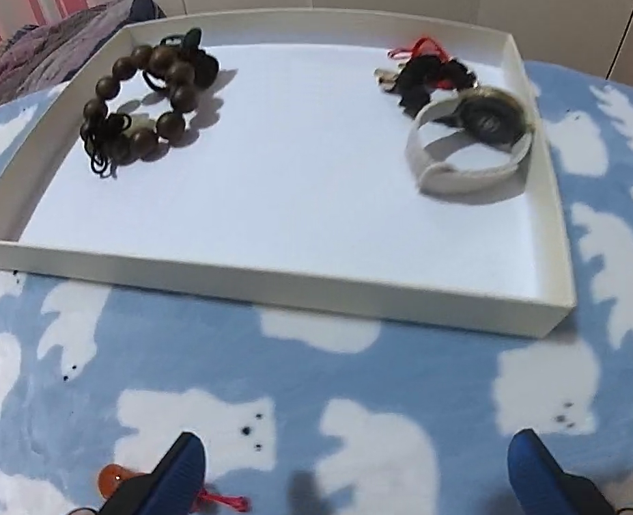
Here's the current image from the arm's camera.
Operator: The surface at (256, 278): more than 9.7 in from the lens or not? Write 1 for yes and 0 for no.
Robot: 0
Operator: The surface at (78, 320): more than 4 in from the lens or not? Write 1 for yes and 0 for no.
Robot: 1
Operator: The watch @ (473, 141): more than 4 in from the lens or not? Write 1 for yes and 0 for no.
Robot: 1
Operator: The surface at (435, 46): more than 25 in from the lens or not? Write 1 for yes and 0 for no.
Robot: 0
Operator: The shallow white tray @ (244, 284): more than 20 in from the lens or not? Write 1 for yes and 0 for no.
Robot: 0
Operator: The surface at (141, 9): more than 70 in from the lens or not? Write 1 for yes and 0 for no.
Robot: 0
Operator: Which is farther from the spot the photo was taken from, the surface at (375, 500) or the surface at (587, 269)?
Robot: the surface at (587, 269)
